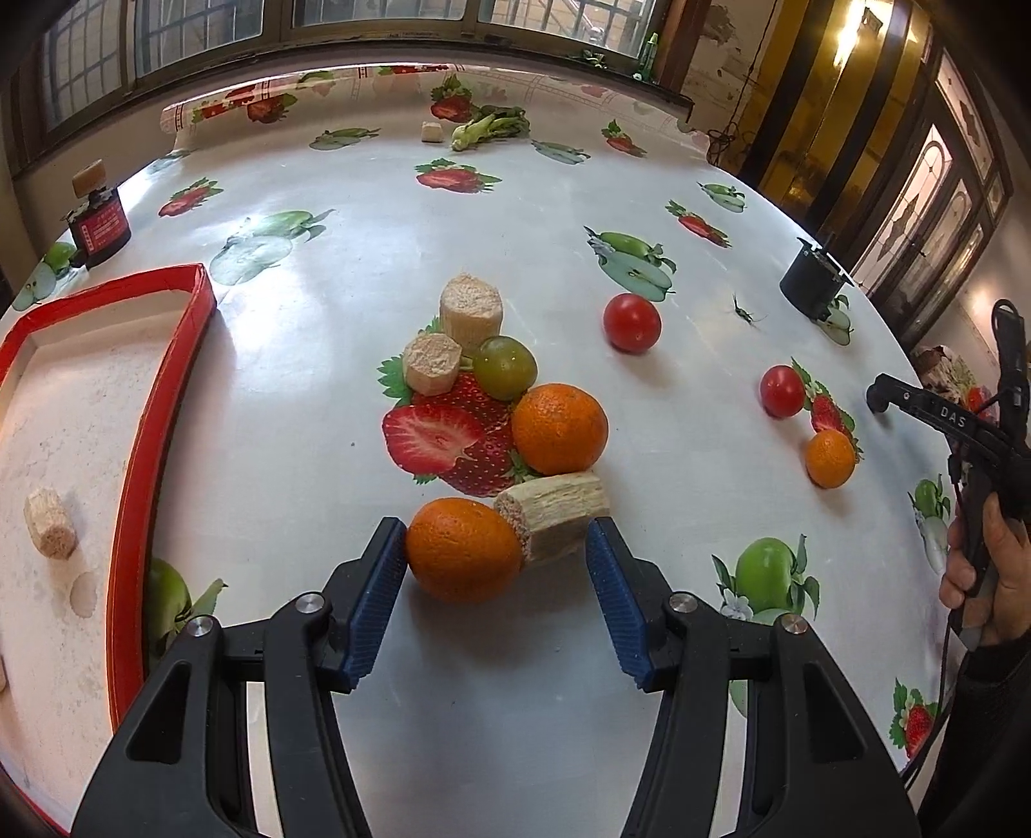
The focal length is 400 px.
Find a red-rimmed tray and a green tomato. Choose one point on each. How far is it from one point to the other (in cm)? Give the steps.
Red-rimmed tray: at (194, 303), depth ≈ 14.1 cm
Green tomato: at (504, 366), depth ≈ 15.9 cm
Offset in the image plane ≈ 14.9 cm
Depth offset = 15.9 − 14.1 = 1.8 cm
Straight-line distance = √(offset in the image plane² + depth offset²) = √(14.9² + 1.8²) = 15.0 cm
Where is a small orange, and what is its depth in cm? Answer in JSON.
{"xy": [830, 458], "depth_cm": 16.4}
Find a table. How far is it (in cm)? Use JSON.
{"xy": [645, 413], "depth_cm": 18.3}
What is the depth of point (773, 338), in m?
0.25
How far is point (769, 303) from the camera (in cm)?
28.9
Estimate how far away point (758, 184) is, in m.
0.99
